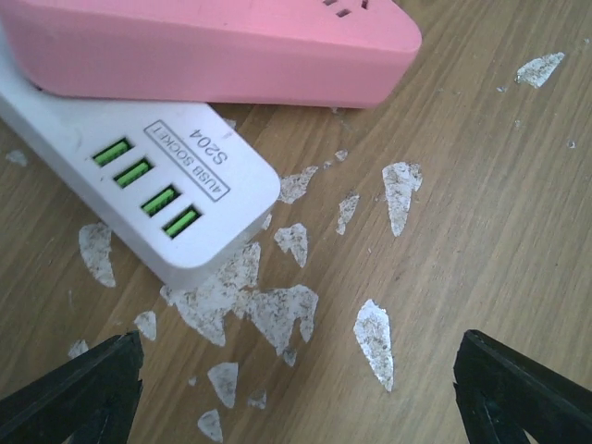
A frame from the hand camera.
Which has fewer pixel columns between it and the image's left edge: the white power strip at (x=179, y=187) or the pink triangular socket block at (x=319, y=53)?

The white power strip

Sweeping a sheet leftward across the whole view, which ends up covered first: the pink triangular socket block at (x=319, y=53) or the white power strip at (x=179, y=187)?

The pink triangular socket block

